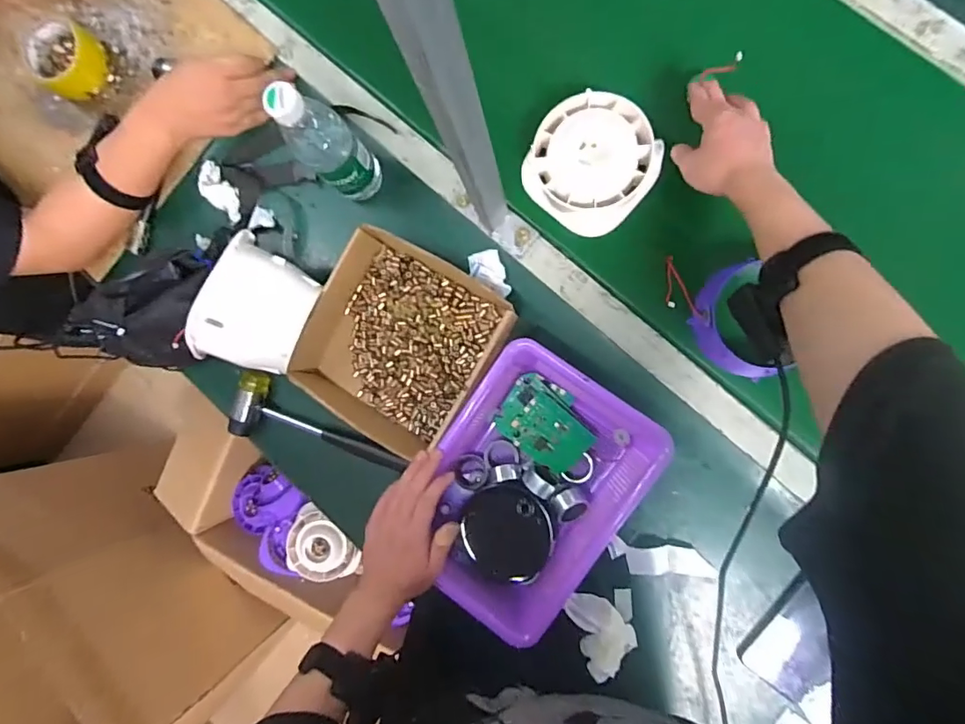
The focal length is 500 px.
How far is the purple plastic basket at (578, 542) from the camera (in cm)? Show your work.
Opposite edges: (600, 386), (446, 595)
Actual size ~ 28.7 cm
Size in the image = sqrt((600 - 446)**2 + (595 - 386)**2) = 260 px
Distance from the camera = focal length * actual size / size in the image = 500 * 28.7 / 260 = 55.2 cm
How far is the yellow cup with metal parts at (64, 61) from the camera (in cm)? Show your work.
Opposite edges: (27, 60), (110, 60)
Actual size ~ 11.2 cm
Size in the image = 110 - 27 = 83 px
Distance from the camera = focal length * actual size / size in the image = 500 * 11.2 / 83 = 67.5 cm
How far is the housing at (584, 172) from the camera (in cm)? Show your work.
Opposite edges: (636, 104), (547, 213)
Actual size ~ 15.9 cm
Size in the image = sqrt((636 - 547)**2 + (213 - 104)**2) = 141 px
Distance from the camera = focal length * actual size / size in the image = 500 * 15.9 / 141 = 56.4 cm
